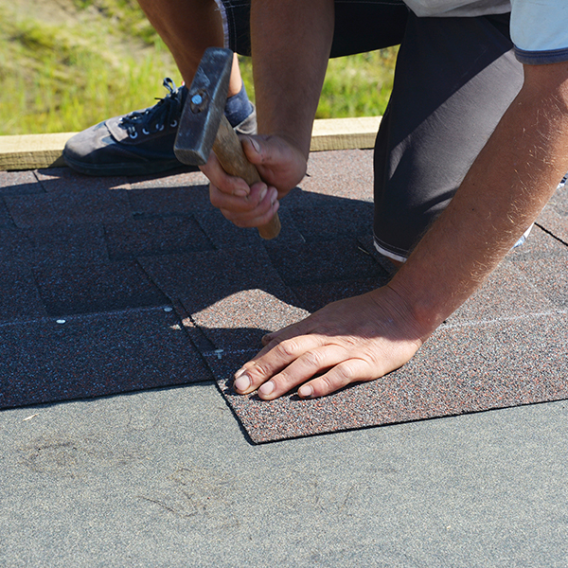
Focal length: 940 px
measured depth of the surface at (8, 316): 113.2 centimetres
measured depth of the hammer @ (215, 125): 97.0 centimetres
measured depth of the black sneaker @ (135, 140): 148.7 centimetres
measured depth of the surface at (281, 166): 111.1 centimetres
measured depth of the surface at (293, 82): 119.8 centimetres
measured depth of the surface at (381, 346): 105.5 centimetres
